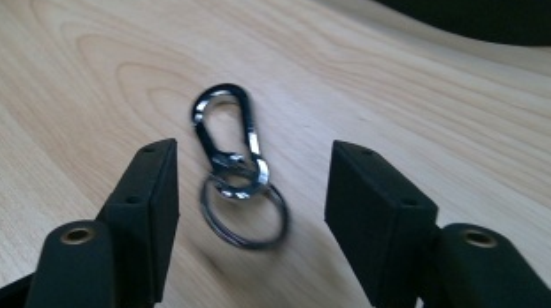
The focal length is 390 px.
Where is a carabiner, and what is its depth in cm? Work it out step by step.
Position in the image: (229, 163)
Endpoints: (204, 151), (256, 134)
Size in pixels = √((256 - 204)² + (151 - 134)²) = 55 px
Real size ≈ 1.9 cm
Depth = focal length × real size / size in pixels = 390 × 1.9 / 55 = 13.5 cm
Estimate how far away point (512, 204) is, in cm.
11.4
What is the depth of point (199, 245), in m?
0.122
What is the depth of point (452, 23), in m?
0.145
